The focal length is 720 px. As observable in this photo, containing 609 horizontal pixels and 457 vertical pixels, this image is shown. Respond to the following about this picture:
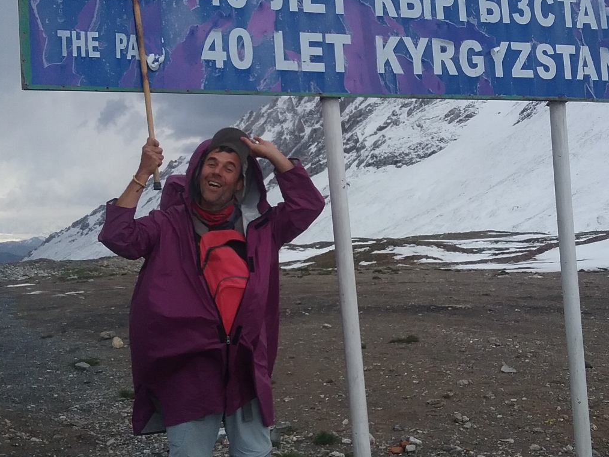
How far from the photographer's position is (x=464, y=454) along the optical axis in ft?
19.6

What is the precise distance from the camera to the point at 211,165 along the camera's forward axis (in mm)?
3281

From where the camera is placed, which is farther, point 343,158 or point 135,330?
point 343,158

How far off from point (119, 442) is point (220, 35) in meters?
4.61

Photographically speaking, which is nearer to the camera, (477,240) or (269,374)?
(269,374)

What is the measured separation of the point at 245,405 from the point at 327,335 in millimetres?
10465

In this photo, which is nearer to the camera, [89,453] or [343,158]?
[343,158]

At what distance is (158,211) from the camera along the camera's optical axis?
3.28m

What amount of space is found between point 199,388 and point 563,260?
2590mm

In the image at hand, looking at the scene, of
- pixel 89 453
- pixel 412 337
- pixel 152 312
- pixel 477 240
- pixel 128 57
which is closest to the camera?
pixel 152 312

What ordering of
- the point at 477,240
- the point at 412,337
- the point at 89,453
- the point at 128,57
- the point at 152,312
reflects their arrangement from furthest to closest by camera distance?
the point at 477,240 → the point at 412,337 → the point at 89,453 → the point at 128,57 → the point at 152,312

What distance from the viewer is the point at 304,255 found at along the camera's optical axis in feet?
229

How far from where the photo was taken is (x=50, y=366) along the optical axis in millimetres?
11844

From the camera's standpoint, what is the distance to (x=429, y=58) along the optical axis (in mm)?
4213

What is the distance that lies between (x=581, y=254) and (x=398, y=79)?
37034 millimetres

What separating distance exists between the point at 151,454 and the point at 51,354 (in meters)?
7.38

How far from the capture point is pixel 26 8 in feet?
11.8

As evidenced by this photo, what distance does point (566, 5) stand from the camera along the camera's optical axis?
455cm

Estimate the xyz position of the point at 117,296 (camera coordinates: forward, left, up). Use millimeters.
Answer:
(25113, 6434, -2353)

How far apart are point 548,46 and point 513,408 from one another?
4.28 meters

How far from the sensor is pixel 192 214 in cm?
335

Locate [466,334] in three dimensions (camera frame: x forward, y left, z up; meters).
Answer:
(12.83, -2.93, -1.91)

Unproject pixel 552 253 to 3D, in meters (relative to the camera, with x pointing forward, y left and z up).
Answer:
(40.76, -14.33, -1.42)
